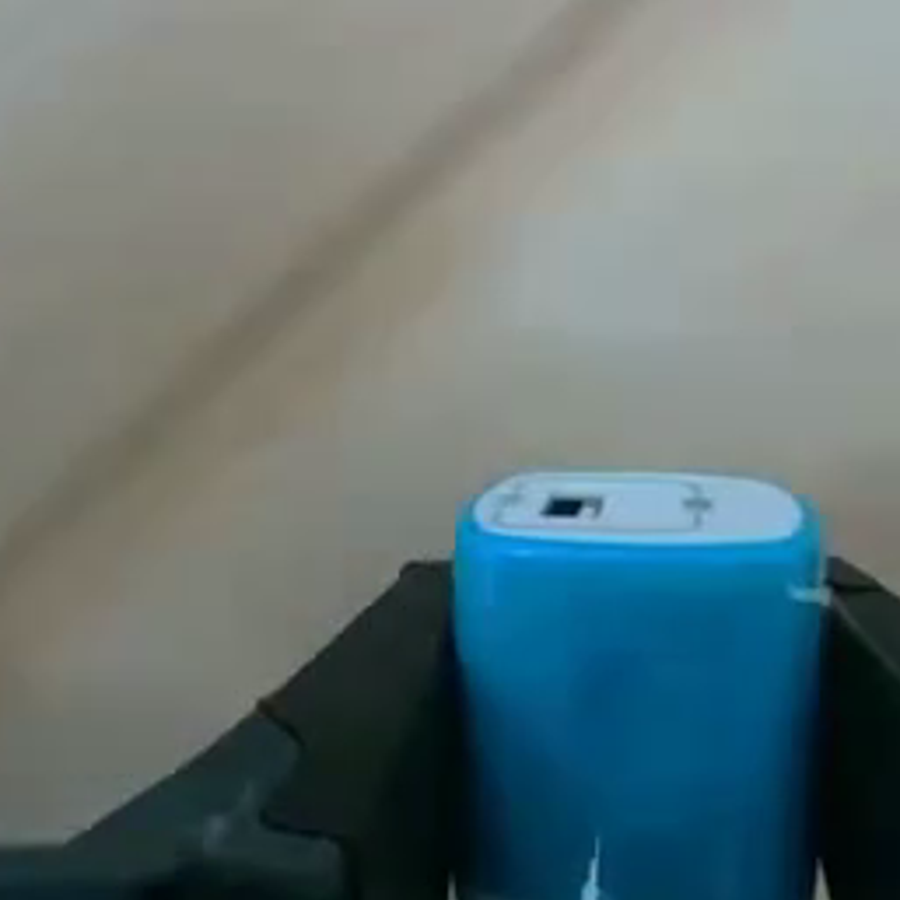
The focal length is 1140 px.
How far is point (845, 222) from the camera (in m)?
0.129
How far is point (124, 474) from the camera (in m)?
0.114
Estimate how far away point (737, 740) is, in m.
0.081
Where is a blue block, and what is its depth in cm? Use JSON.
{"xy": [639, 712], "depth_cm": 8.1}
